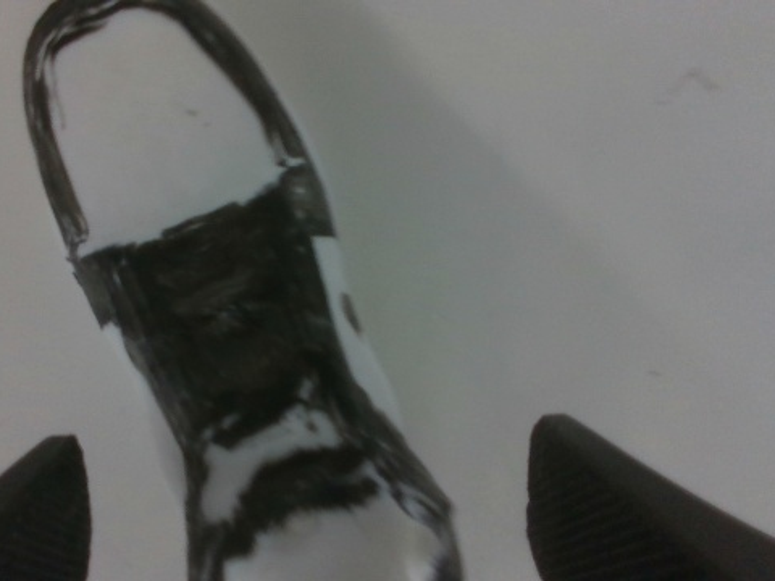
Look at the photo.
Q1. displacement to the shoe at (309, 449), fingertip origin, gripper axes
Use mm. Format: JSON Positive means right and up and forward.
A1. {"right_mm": -2, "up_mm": 6, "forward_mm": 1}

